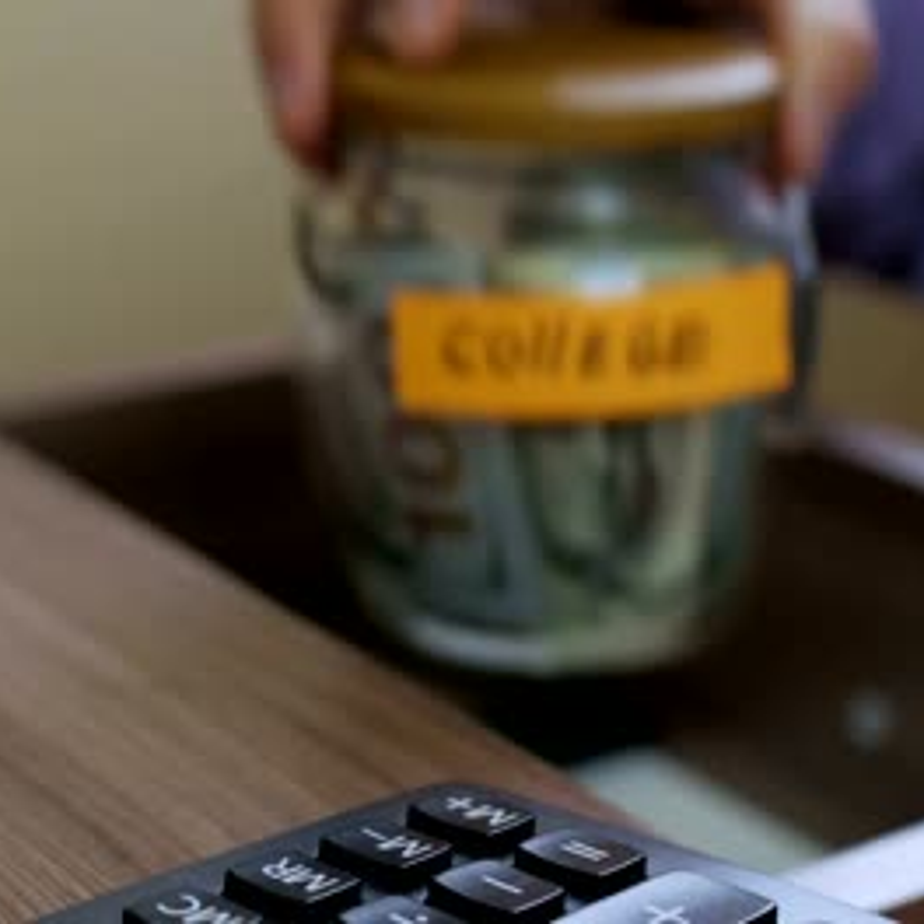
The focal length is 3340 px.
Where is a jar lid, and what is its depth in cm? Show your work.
Position in the image: (568, 89)
Edges: (337, 92), (778, 82)
Apparent size = √((778 - 337)² + (92 - 82)²) = 441 px
Physical size ≈ 8.3 cm
Depth = focal length · physical size / apparent size = 3340 · 8.3 / 441 = 62.9 cm
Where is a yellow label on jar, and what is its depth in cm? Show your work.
Position in the image: (593, 348)
Edges: (393, 362), (789, 337)
Apparent size = √((789 - 393)² + (362 - 337)²) = 397 px
Physical size ≈ 7.6 cm
Depth = focal length · physical size / apparent size = 3340 · 7.6 / 397 = 63.9 cm
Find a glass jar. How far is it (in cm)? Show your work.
Position in the image: (523, 302)
Edges: (523, 673), (565, 36)
Apparent size = √((565 - 523)² + (673 - 36)²) = 638 px
Physical size ≈ 12.5 cm
Depth = focal length · physical size / apparent size = 3340 · 12.5 / 638 = 65.4 cm
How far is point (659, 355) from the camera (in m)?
0.635
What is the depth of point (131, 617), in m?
0.608
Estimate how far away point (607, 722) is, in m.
0.718
